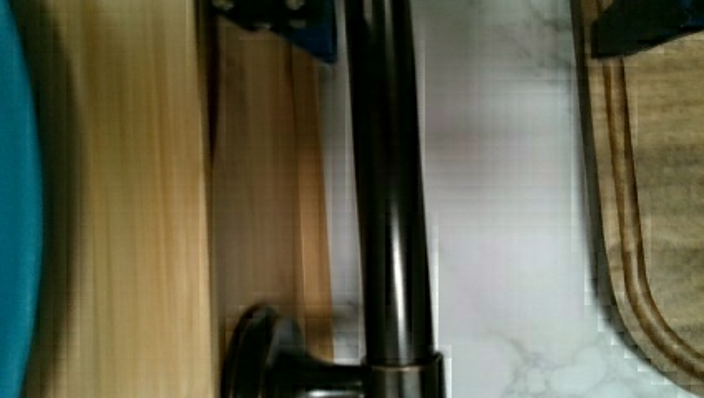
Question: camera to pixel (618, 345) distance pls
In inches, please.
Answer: ~8.8 in

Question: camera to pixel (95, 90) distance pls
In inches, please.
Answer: ~5.0 in

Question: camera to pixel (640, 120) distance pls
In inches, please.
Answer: ~8.4 in

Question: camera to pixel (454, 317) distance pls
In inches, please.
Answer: ~9.4 in

